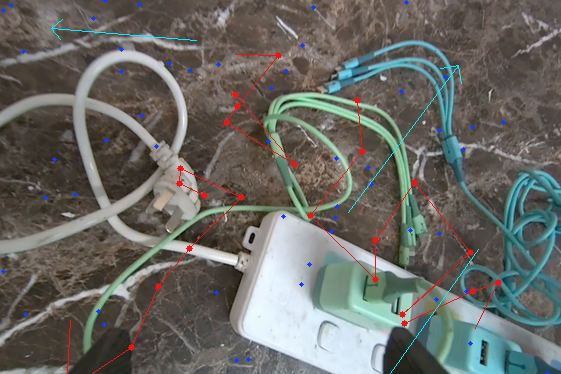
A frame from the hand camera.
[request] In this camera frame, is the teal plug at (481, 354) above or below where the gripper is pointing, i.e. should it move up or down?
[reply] down
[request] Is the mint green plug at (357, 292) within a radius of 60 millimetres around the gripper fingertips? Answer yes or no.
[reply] no
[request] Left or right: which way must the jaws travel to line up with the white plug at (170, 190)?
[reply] left
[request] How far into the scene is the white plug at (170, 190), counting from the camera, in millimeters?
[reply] 217 millimetres
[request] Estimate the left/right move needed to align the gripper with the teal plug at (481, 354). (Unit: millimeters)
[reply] 137 millimetres right
